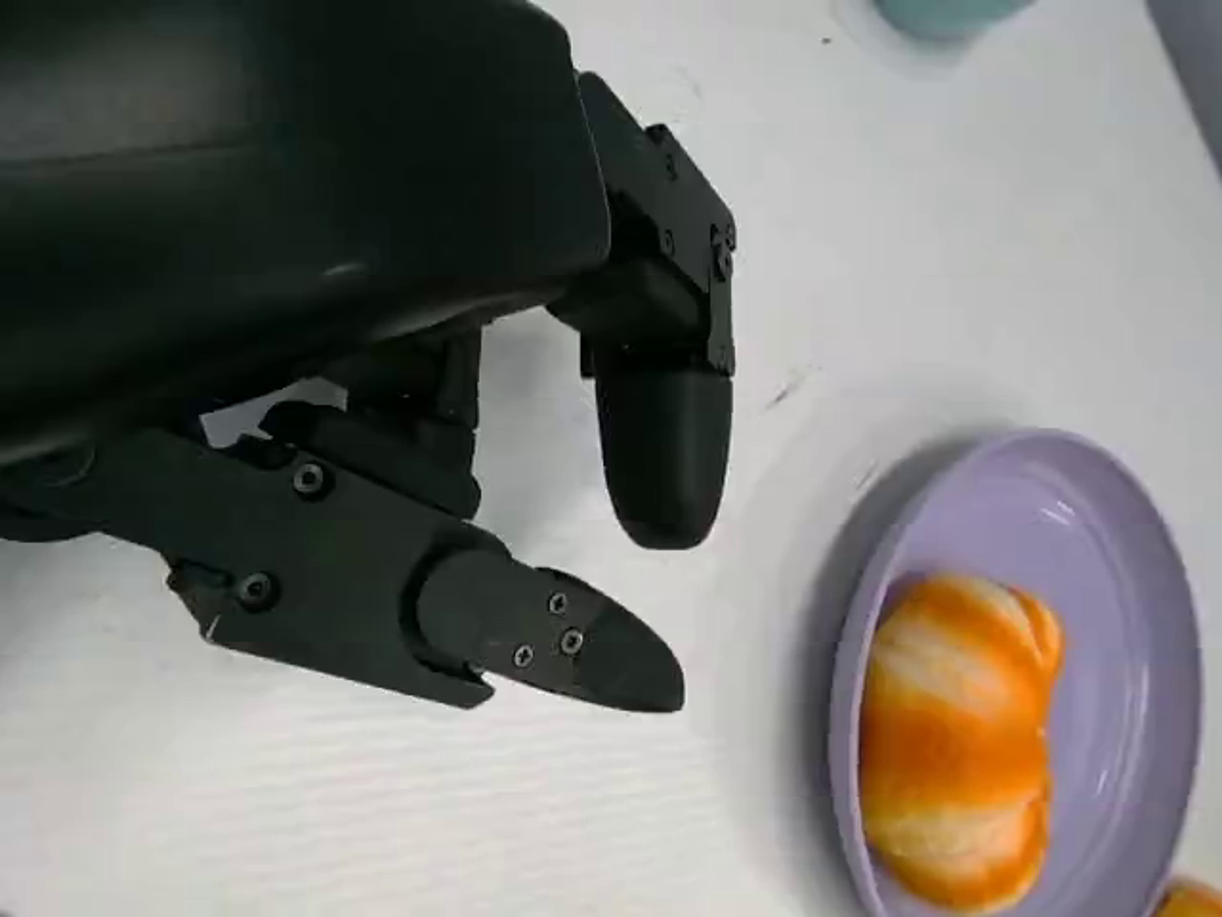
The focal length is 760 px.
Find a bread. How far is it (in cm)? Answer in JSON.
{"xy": [965, 654], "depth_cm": 22.3}
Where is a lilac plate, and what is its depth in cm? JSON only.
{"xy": [1041, 514], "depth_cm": 28.9}
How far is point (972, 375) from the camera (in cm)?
28.2
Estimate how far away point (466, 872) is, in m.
0.189
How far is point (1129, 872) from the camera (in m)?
0.284
